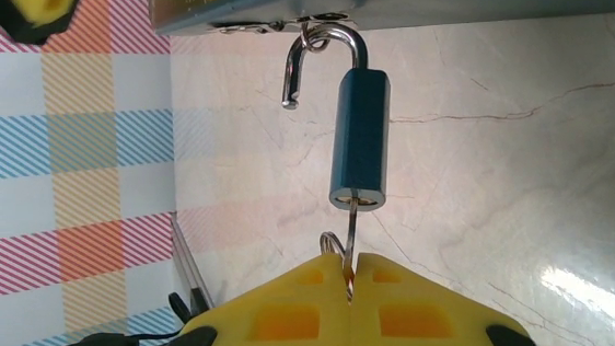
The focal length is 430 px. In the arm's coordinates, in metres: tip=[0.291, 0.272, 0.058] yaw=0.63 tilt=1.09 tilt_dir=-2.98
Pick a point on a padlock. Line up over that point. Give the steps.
Padlock: at (359, 169)
Going straight down, the gripper lands at: (504, 238)
Gap right in the image ≈ 0.005 m (as if seen from straight overhead; perspective puts the point's pixel left of the landing spot)
Gap up in the image ≈ 0.024 m
Image right, in the arm's axes = (cos(yaw), sin(yaw)) = (cos(0.63), sin(0.63)) = (0.808, 0.589)
Image up, in the arm's axes = (-sin(yaw), cos(yaw)) = (-0.589, 0.808)
Move = gap right * image right + gap up * image up = 0.005 * (0.808, 0.589) + 0.024 * (-0.589, 0.808) = (-0.010, 0.022) m
Target = tip + move = (0.291, 0.272) + (-0.010, 0.022) = (0.281, 0.294) m
Distance to move = sqrt((-0.010)^2 + 0.022^2) = 0.024 m
Lined up already (within 0.02 m)? 0.024 >= 0.02, so no
